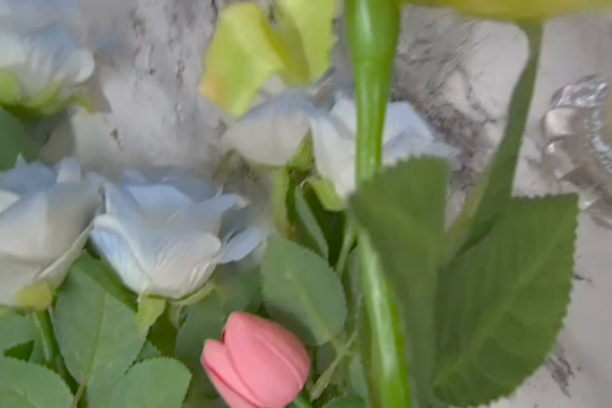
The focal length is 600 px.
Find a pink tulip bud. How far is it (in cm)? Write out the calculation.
Position in the image: (259, 358)
Opposite edges: (223, 335), (292, 399)
Size in the image = sqrt((292 - 223)**2 + (399 - 335)**2) = 94 px
Actual size ~ 3.4 cm
Distance = focal length * actual size / size in the image = 600 * 3.4 / 94 = 21.7 cm
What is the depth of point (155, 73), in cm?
33.5
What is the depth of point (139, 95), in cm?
32.8
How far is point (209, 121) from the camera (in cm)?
33.0
